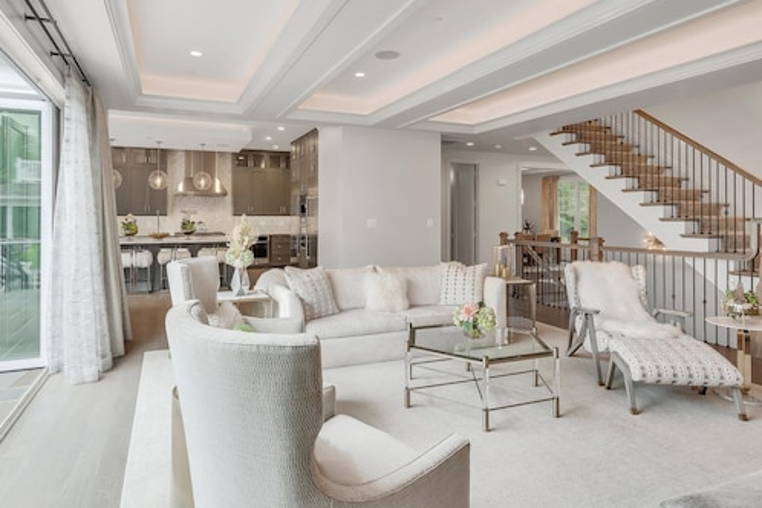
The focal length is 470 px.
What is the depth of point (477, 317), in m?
3.545
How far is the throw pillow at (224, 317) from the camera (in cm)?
334.2
